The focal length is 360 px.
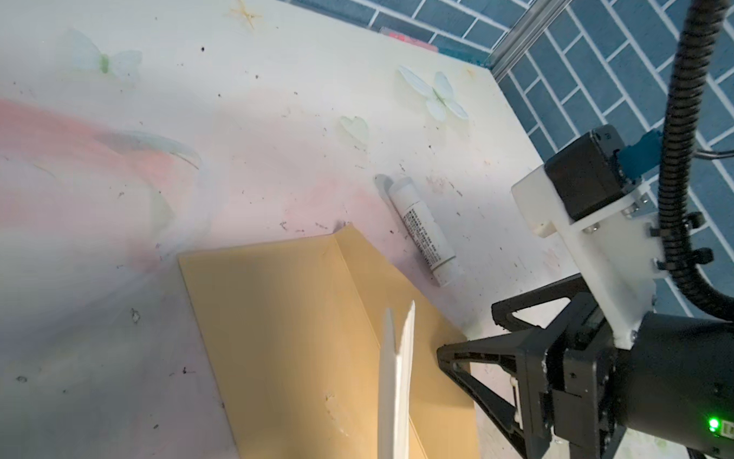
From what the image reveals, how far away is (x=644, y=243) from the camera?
0.522ft

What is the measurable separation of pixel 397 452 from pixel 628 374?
0.445 ft

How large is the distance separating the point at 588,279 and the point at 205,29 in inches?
13.41

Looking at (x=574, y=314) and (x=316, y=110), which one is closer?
(x=574, y=314)

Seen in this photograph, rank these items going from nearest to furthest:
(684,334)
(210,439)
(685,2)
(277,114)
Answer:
(684,334)
(210,439)
(277,114)
(685,2)

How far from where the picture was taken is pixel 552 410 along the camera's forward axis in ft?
0.54

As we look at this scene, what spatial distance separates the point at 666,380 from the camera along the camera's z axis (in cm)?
14.7

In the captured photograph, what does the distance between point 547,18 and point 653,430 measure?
664 millimetres

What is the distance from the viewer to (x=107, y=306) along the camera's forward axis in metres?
0.19

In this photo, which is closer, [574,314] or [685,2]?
[574,314]

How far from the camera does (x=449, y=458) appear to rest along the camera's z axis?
0.23 metres

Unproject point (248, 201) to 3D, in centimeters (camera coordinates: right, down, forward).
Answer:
(-8.3, -1.6, 26.8)

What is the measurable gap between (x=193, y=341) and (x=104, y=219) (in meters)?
0.08

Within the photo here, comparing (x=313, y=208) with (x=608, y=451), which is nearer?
(x=608, y=451)

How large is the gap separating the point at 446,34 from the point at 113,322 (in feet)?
1.98

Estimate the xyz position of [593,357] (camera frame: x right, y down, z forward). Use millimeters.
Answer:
(99, 52, 147)

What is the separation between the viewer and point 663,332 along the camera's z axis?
0.518ft

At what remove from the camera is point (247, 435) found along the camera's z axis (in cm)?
18.7

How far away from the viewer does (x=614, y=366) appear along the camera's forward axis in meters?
0.16

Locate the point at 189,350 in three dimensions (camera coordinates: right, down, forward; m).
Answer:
(-0.096, 0.063, 0.197)

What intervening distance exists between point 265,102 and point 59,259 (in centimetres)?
18.9

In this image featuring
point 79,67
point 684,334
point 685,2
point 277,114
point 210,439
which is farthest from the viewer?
point 685,2

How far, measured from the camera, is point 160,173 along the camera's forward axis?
0.24 meters
